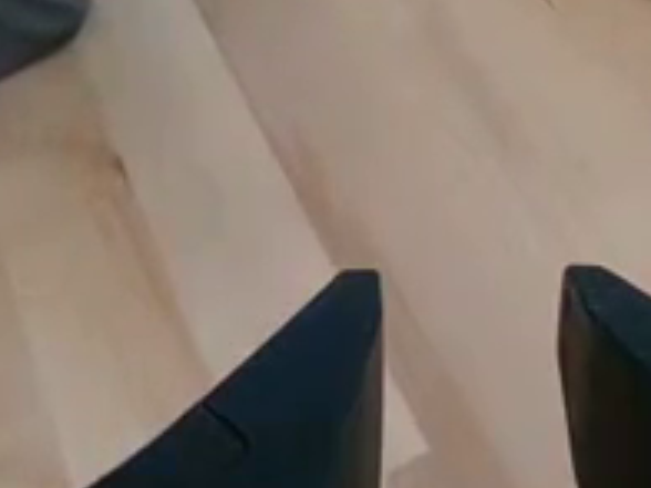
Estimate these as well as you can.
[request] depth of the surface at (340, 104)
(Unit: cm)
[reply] Maybe 35.9 cm.
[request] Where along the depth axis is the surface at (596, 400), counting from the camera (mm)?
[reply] Around 91 mm.
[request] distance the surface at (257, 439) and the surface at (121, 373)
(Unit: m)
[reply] It comes to 0.262 m.
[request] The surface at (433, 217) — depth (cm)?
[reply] Roughly 32.9 cm from the viewpoint.
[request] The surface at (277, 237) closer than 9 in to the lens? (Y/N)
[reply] N.
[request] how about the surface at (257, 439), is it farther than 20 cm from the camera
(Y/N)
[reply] N.
